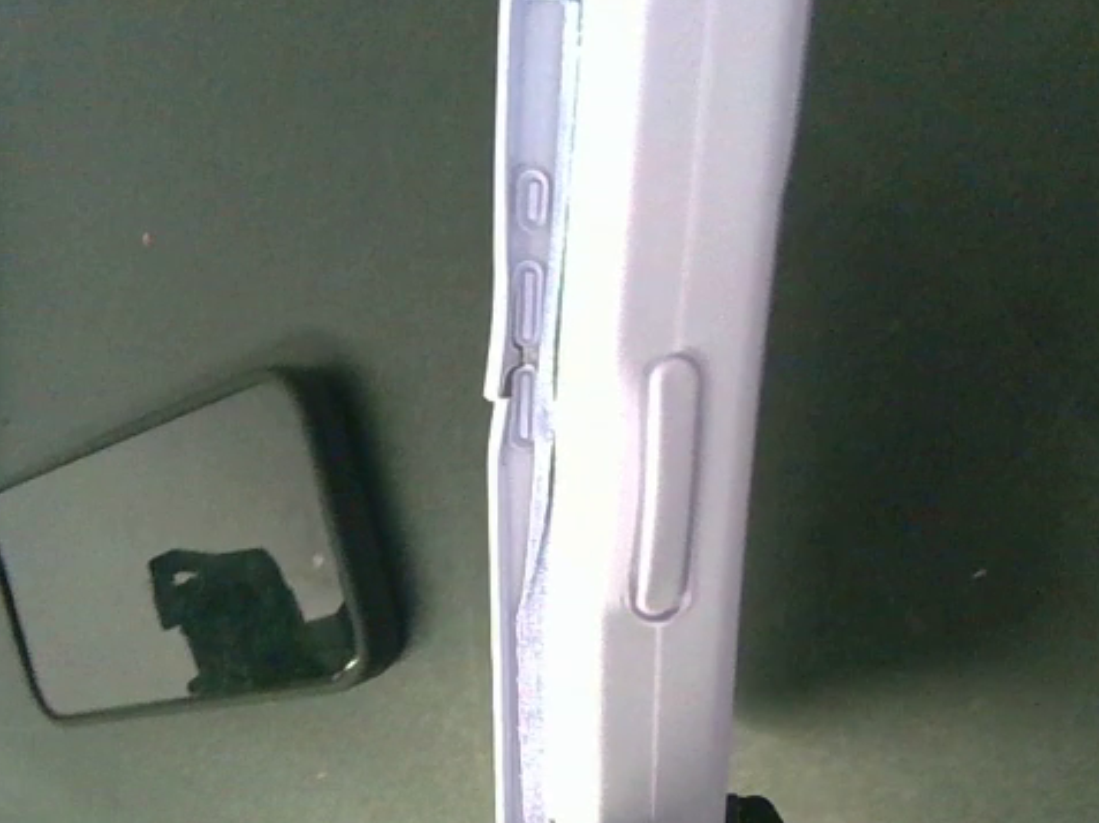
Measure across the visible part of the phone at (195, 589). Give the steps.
Actual size ≈ 7.2 cm
Edge pixels: (149, 424), (226, 699)
Apparent size = sqrt((226 - 149)^2 + (699 - 424)^2) = 286 px
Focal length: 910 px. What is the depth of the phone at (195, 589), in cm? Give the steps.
Depth = focal length * actual size / apparent size = 910 * 7.2 / 286 = 22.9 cm
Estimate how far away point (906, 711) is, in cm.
15.3
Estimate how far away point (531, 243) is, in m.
0.134
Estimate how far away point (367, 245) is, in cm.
19.1
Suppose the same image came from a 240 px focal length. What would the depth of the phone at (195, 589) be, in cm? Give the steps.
Depth = focal length * actual size / apparent size = 240 * 7.2 / 286 = 6.0 cm
